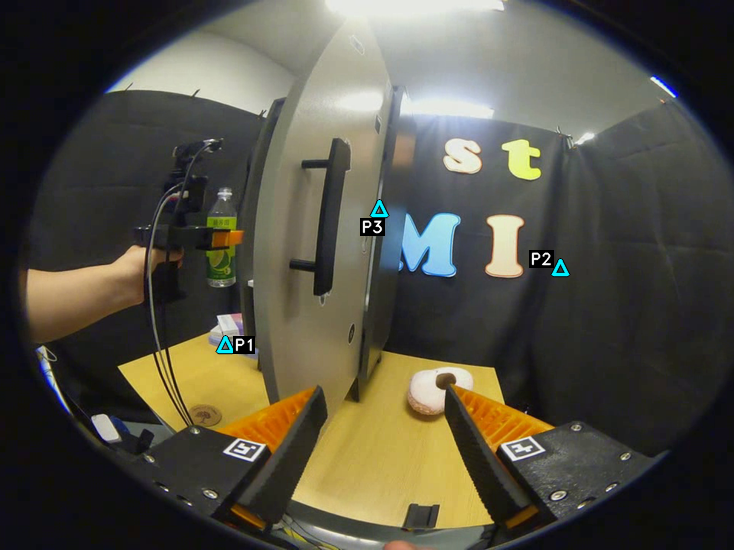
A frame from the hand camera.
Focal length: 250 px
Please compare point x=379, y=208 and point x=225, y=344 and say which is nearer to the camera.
point x=379, y=208
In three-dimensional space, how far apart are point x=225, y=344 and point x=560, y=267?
129.3 cm
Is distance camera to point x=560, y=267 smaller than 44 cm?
no
